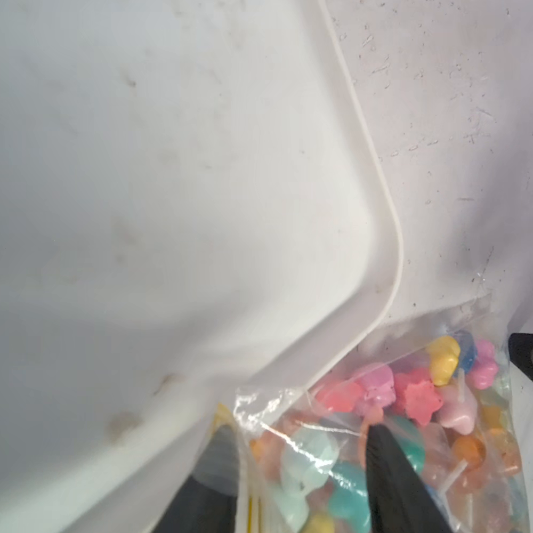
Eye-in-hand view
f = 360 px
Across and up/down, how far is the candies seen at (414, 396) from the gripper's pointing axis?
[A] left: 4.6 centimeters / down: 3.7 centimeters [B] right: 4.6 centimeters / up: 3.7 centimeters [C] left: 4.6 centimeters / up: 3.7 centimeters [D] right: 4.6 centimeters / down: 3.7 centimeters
[D] right: 4.6 centimeters / down: 3.7 centimeters
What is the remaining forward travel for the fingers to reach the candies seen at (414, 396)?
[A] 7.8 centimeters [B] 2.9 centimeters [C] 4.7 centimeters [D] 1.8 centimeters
[C] 4.7 centimeters
